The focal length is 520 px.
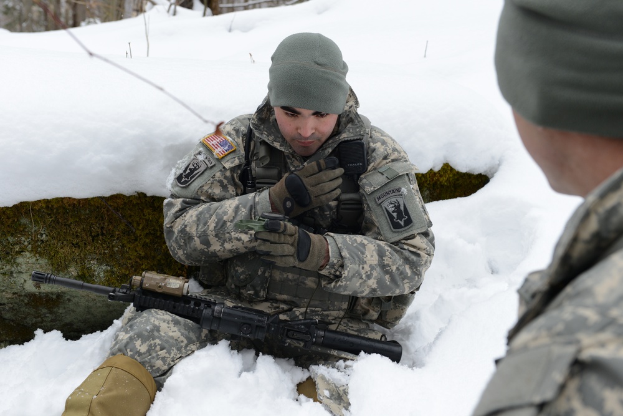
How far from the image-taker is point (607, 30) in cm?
83

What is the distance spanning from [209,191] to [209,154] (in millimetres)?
195

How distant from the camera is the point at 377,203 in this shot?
264cm

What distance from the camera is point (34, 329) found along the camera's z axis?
3178 millimetres

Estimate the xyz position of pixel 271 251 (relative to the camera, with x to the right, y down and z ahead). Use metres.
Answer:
(-0.19, 0.20, 2.41)

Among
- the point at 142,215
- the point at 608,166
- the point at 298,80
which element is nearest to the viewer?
the point at 608,166

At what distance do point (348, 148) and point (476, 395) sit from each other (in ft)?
4.27

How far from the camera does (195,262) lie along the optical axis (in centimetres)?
274

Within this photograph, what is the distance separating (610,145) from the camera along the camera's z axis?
862 millimetres

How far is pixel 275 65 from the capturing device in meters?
2.55

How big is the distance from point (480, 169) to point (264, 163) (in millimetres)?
1556

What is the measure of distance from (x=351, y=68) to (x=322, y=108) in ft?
5.26

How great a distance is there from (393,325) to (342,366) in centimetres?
53

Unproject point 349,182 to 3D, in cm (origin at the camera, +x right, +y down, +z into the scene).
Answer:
(20, -13, 275)

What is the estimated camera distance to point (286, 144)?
2.71 meters

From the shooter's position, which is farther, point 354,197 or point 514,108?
point 354,197

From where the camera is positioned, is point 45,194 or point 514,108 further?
point 45,194

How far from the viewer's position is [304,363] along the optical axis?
8.90 feet

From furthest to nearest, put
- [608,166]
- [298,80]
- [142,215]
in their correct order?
[142,215] → [298,80] → [608,166]

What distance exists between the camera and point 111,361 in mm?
2264

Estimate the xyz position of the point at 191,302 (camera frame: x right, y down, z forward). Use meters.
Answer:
(-0.59, 0.47, 2.58)

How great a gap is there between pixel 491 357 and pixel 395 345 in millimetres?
485
